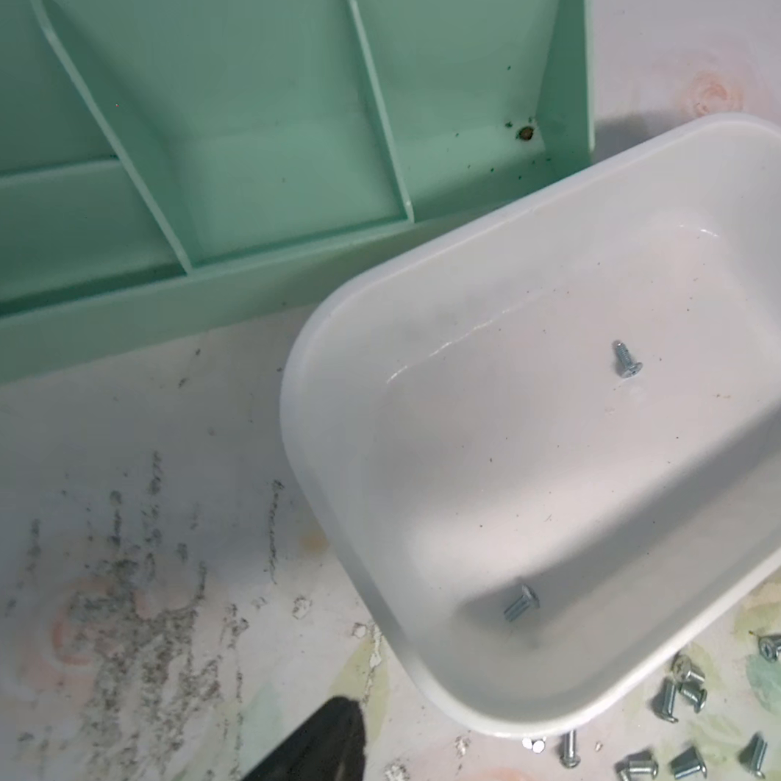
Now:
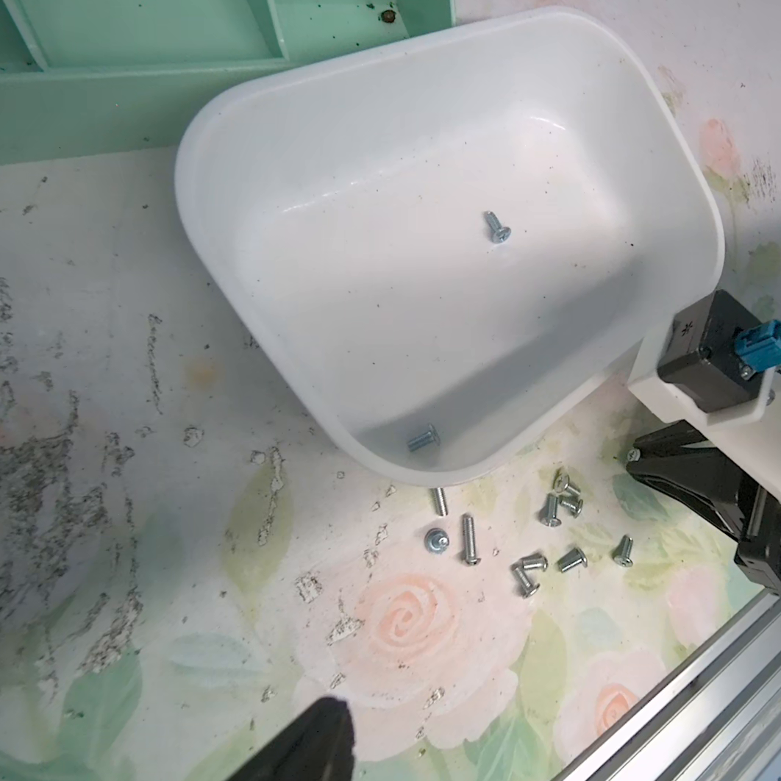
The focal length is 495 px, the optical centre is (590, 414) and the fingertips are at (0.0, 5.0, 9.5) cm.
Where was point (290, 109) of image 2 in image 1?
[405, 286]
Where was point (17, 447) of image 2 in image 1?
[152, 619]
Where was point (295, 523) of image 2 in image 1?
[389, 703]
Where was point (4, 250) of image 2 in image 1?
[161, 423]
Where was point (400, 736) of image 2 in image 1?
out of view
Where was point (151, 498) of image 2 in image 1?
[259, 673]
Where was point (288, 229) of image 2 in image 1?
[404, 388]
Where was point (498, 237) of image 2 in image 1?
[628, 371]
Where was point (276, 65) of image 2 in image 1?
[401, 229]
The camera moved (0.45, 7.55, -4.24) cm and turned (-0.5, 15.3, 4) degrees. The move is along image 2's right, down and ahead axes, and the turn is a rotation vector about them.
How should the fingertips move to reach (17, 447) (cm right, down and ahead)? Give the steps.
Match in image 1: (152, 619)
Lens distortion: small
Corrected for the turn = (152, 619) rotated by (0.5, -15.3, -4) degrees = (-138, 733)
Parallax in y = 733 − 447 = 286 px
Pixels from centre = 733 − 414 = 319 px
Depth = (focal length × move down − pixels from centre × move ahead) / parallax = (495 × 7.55 − 319 × (-4.24)) / 286 = (3737.25 − (-1352.56)) / 286 = 5089.81 / 286 = 17.8 cm
Right of the camera ≈ -20.7 cm
Down from the camera ≈ 1.0 cm
Offset = (right, down, depth) − fingertips = (-20.7, 1.0, 17.8) − (0.0, 5.0, 9.5) = (-20.7, -4.0, 8.3) cm
If I closed now, would that point be between the fingertips? no
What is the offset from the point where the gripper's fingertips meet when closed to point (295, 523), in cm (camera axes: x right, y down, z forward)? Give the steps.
Match in image 1: (389, 703)
Lens distortion: small
Corrected for the turn = (389, 703) rotated by (0.5, -15.3, -4) degrees = (239, 763)
Parallax in y = 763 − 523 = 240 px
Pixels from centre = 763 − 414 = 349 px
Depth = (focal length × move down − pixels from centre × move ahead) / parallax = (495 × 7.55 − 349 × (-4.24)) / 240 = (3737.25 − (-1479.76)) / 240 = 5217.01 / 240 = 21.7 cm
Right of the camera ≈ -12.9 cm
Down from the camera ≈ 4.4 cm
Offset = (right, down, depth) − fingertips = (-12.9, 4.4, 21.7) − (0.0, 5.0, 9.5) = (-12.9, -0.6, 12.2) cm
If I closed now, would that point be between the fingertips? no
